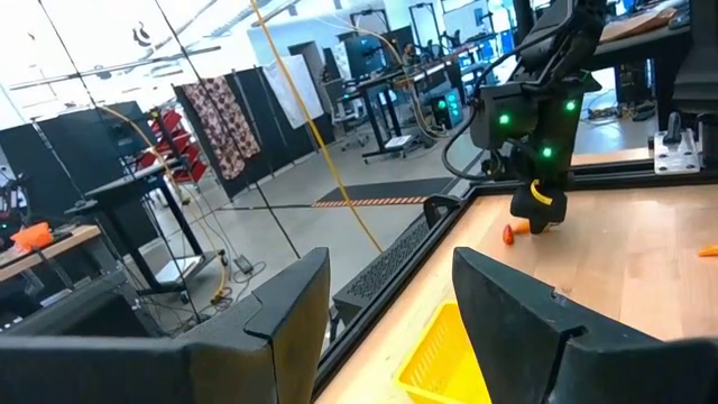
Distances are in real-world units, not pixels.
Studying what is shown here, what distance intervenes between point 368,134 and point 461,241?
16.288ft

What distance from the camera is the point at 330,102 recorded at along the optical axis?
5.29m

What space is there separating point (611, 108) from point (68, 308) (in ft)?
14.30

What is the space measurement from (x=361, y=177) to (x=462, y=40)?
239.7cm

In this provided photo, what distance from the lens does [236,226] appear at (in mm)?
4052

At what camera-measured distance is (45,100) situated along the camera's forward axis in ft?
12.25

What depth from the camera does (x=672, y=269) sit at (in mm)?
387

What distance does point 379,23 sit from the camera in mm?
4887

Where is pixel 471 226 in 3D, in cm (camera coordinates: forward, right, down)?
(62.0, 18.7, 3.5)

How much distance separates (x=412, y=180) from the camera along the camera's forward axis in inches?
138.14

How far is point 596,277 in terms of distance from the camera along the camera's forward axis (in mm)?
414

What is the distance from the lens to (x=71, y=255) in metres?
2.18

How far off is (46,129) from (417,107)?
3627mm

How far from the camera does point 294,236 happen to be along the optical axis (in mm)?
3188

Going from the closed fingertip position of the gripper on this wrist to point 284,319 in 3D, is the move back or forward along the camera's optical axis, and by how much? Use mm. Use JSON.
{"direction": "back", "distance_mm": 47}

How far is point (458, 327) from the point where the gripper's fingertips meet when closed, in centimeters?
29.0

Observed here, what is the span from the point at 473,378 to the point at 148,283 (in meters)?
2.94

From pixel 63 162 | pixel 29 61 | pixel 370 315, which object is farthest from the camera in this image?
pixel 29 61

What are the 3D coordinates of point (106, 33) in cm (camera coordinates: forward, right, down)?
(429.5, -305.7, -205.9)

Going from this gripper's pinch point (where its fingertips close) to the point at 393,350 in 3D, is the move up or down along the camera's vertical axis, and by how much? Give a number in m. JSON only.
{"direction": "down", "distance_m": 0.146}

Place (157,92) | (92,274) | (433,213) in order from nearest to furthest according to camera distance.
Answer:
(433,213) → (92,274) → (157,92)

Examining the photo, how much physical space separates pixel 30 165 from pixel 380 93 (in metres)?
3.48

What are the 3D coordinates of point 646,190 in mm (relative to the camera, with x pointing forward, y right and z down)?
(540, 428, -23)

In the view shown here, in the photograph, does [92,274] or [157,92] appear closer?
[92,274]

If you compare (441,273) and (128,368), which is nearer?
(128,368)

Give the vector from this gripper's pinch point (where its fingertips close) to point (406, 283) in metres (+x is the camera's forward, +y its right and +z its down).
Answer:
(0.412, 0.054, 0.092)

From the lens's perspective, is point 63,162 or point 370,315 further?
point 63,162
